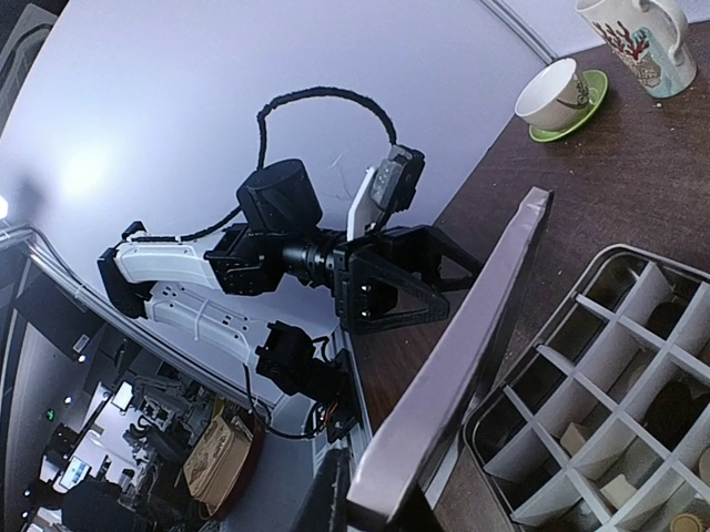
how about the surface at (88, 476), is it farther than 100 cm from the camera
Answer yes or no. yes
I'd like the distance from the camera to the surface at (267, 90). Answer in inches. Close to 25.0 in.
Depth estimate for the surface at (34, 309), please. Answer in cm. 67.2 cm or so.
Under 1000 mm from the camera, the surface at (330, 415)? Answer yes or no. yes
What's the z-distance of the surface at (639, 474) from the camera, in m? 0.159 m or so.
